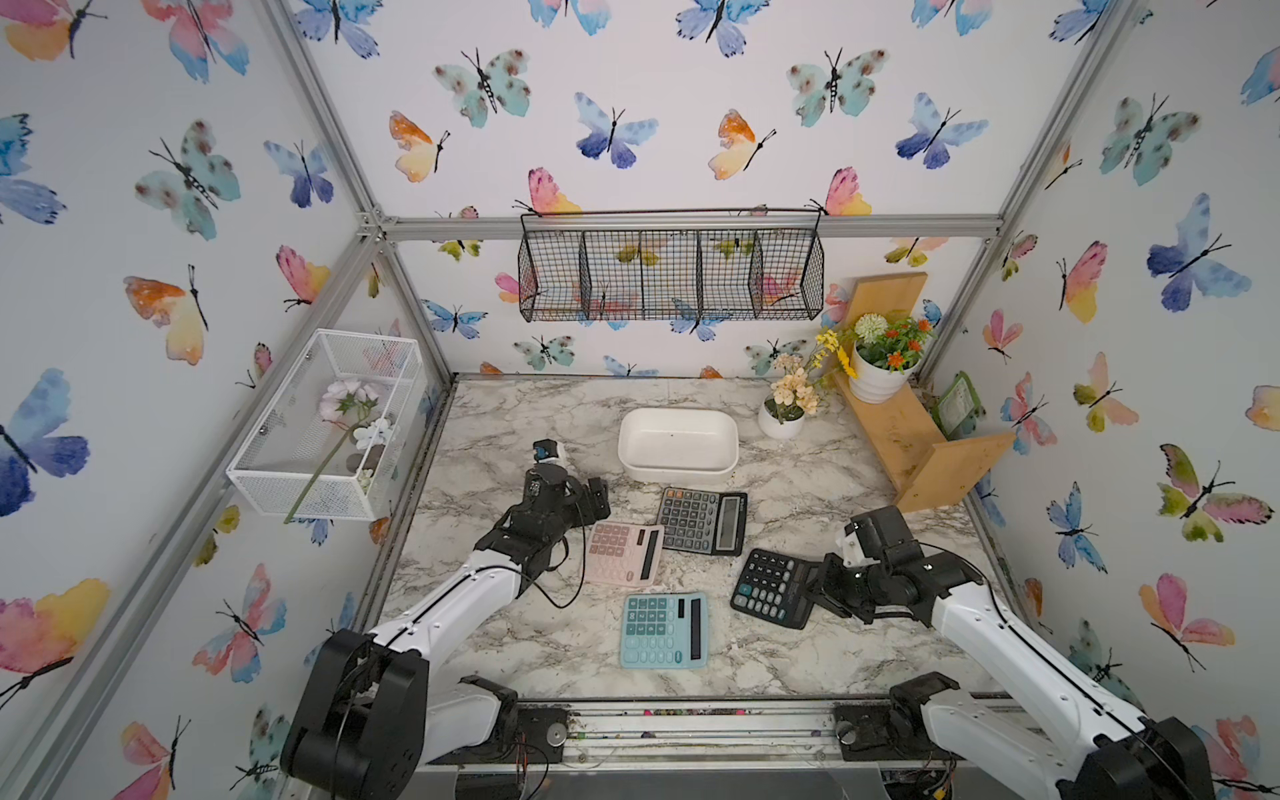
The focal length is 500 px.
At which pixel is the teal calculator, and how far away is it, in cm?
(659, 631), 83.4 cm
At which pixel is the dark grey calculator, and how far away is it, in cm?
(711, 521), 96.3 cm
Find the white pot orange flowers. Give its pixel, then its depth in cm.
(887, 351), 99.9 cm
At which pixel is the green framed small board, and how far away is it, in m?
(958, 406), 1.133 m
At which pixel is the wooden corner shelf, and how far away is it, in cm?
(929, 468), 86.4 cm
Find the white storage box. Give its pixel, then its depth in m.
(658, 446), 1.088 m
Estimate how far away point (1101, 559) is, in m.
0.766
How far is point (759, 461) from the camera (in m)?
1.079
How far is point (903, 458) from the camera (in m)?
0.991
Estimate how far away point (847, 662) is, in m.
0.825
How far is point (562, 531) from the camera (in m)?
0.730
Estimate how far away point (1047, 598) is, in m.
0.885
